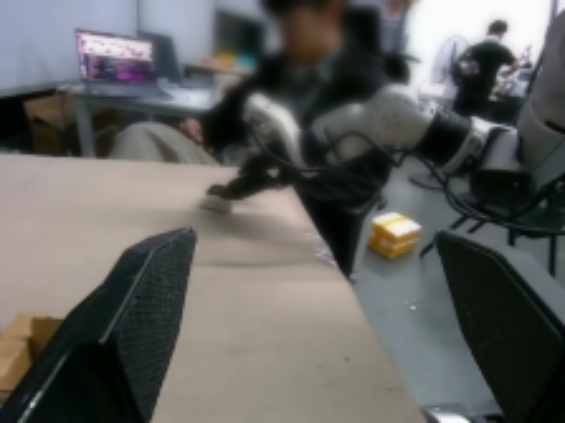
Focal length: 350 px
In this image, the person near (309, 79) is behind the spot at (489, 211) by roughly 513 millimetres.
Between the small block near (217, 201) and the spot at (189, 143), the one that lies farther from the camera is the spot at (189, 143).
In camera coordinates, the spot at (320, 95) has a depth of 907 millimetres.
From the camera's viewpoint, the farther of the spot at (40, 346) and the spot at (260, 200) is the spot at (260, 200).
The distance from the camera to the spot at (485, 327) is 78 millimetres.
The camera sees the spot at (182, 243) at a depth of 94 millimetres.
